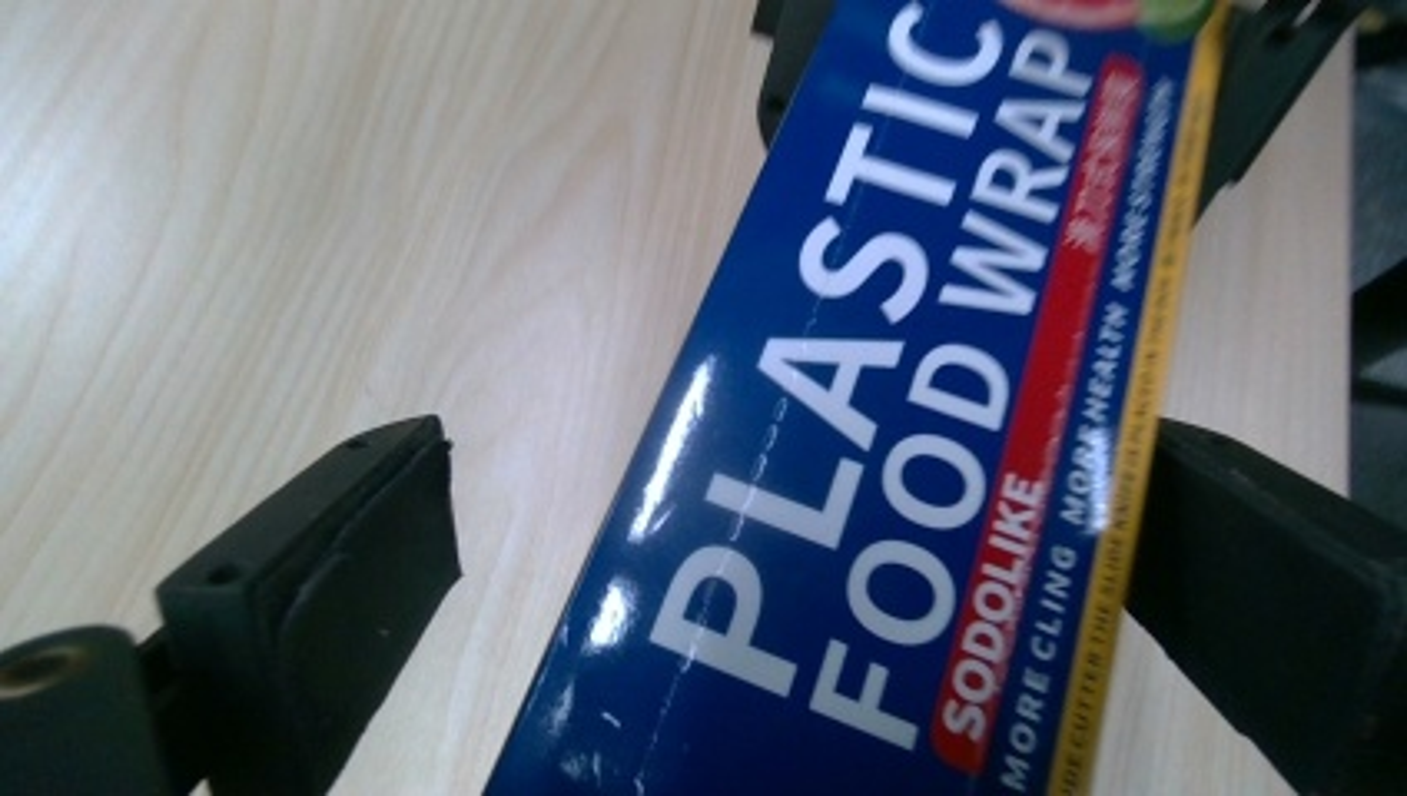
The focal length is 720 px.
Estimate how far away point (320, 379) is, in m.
0.199
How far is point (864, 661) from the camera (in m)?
0.070
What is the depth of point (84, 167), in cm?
21.1
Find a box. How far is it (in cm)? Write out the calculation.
Position in the image: (897, 412)
Endpoints: (676, 363), (1145, 454)
Size in pixels = √((1145 − 676)² + (454 − 363)²) = 478 px
Physical size ≈ 5.1 cm
Distance = focal length × physical size / size in pixels = 720 × 5.1 / 478 = 7.7 cm
